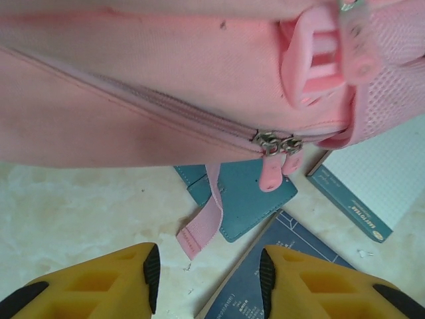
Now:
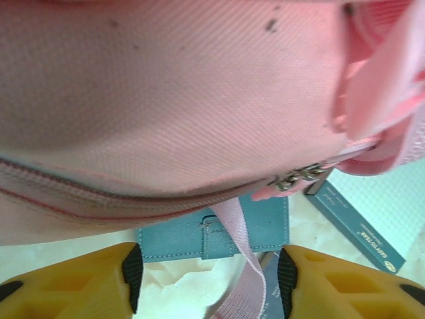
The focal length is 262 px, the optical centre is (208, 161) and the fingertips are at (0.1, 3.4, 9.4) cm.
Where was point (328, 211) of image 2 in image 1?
[323, 189]
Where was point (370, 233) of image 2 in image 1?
[360, 207]
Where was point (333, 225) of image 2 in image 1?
[328, 200]
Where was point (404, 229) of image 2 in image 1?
[394, 206]
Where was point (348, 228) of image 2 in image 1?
[340, 203]
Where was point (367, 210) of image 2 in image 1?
[358, 189]
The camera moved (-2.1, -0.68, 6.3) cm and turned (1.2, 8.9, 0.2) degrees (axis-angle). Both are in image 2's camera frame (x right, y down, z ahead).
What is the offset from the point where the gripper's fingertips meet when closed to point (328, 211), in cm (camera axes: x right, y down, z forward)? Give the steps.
In image 1: (323, 189)
Lens distortion: small
With the camera's turn undone = (323, 189) rotated by (-1.2, -8.9, -0.2) degrees = (278, 193)
Shift in x = 278 - 328 = -50 px
Pixels from centre = 278 - 208 = 70 px
Depth = (focal length * move right - pixels from centre * move ahead) / shift = (262 * (-2.1) - 70 * 6.3) / (-50) = (-550.2 - 441) / (-50) = -991.2 / (-50) = 19.8 cm
Right of the camera = (x - centre x) * depth / focal length = (328 - 208) * 19.8 / 262 = 9.1 cm
Down from the camera = (y - centre y) * depth / focal length = (211 - 161) * 19.8 / 262 = 3.8 cm
Offset = (right, down, depth) - fingertips = (9.1, 3.8, 19.8) - (0.1, 3.4, 9.4) = (9.0, 0.4, 10.4) cm
Would closing now pinch that exact spot? no
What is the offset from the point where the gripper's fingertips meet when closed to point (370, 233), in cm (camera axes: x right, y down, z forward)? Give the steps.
In image 1: (360, 207)
Lens distortion: small
With the camera's turn undone = (360, 207) rotated by (-1.2, -8.9, -0.2) degrees = (310, 209)
Shift in x = 310 - 370 = -60 px
Pixels from centre = 310 - 208 = 102 px
Depth = (focal length * move right - pixels from centre * move ahead) / shift = (262 * (-2.1) - 102 * 6.3) / (-60) = (-550.2 - 642.6) / (-60) = -1192.8 / (-60) = 19.9 cm
Right of the camera ≈ 12.6 cm
Down from the camera ≈ 5.5 cm
Offset = (right, down, depth) - fingertips = (12.6, 5.5, 19.9) - (0.1, 3.4, 9.4) = (12.5, 2.1, 10.5) cm
Would closing now pinch that exact spot? no
